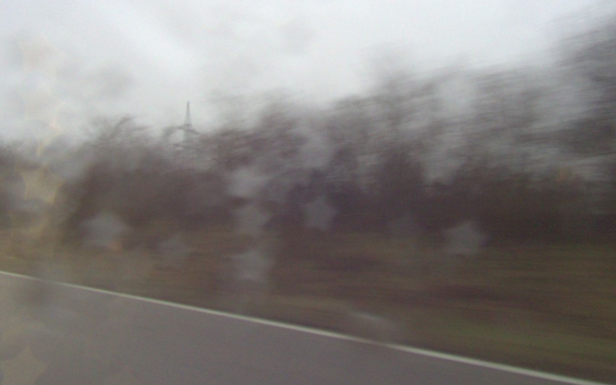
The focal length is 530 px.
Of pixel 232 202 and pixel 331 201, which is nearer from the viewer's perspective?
pixel 331 201

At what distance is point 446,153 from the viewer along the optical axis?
34.1 feet

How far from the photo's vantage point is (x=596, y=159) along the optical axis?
9083 mm

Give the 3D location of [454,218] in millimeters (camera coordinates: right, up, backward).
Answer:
(2745, -478, -10095)

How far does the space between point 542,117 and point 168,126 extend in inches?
567

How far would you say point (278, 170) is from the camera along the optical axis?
13.5 meters

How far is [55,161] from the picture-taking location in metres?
22.8

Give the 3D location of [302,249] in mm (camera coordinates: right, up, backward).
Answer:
(-124, -1199, -11430)

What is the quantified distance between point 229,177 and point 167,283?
4.20 m

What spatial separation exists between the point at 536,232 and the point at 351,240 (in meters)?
3.48

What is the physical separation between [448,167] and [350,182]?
2100 mm

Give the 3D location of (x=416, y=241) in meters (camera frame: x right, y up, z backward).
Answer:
(2.03, -0.90, -10.01)

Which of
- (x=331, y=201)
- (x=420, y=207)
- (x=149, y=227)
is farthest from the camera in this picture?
(x=149, y=227)

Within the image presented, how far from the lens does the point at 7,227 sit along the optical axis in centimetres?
2242

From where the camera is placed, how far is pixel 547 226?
355 inches

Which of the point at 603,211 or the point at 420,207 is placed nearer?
the point at 603,211

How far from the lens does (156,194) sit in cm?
1637

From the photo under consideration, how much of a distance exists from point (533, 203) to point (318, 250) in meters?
4.23

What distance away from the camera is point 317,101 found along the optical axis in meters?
11.5

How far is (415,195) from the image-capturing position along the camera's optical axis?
10.7 meters

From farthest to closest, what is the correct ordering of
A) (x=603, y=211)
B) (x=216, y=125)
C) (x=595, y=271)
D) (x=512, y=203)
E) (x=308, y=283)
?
(x=216, y=125)
(x=308, y=283)
(x=512, y=203)
(x=603, y=211)
(x=595, y=271)

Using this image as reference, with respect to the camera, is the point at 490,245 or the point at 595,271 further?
the point at 490,245

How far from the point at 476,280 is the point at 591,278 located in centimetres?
161
